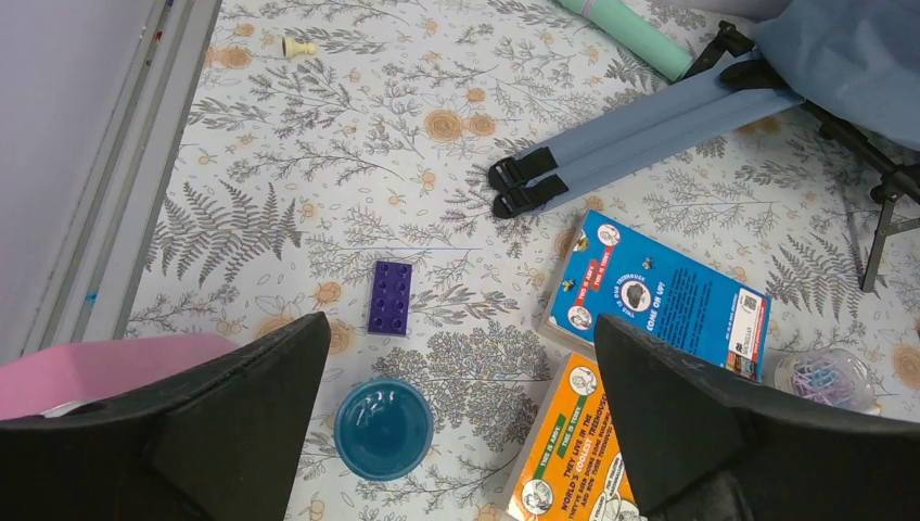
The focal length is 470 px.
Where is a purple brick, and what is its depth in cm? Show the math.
Position in the image: (387, 320)
Edges: (386, 334), (393, 262)
Size in the image = sqrt((393 - 386)^2 + (334 - 262)^2) = 72 px
Actual size: about 6.2 cm
Depth = focal length * actual size / size in the image = 470 * 6.2 / 72 = 40.5 cm
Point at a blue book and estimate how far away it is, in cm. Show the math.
Position in the image: (627, 277)
Edges: (561, 269), (760, 360)
Size in the image = sqrt((760 - 561)^2 + (360 - 269)^2) = 219 px
Actual size: about 19.9 cm
Depth = focal length * actual size / size in the image = 470 * 19.9 / 219 = 42.7 cm
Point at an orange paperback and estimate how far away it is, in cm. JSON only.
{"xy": [570, 482], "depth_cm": 33.1}
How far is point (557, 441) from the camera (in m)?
0.341
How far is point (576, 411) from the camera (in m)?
0.351
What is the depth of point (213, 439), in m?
0.084
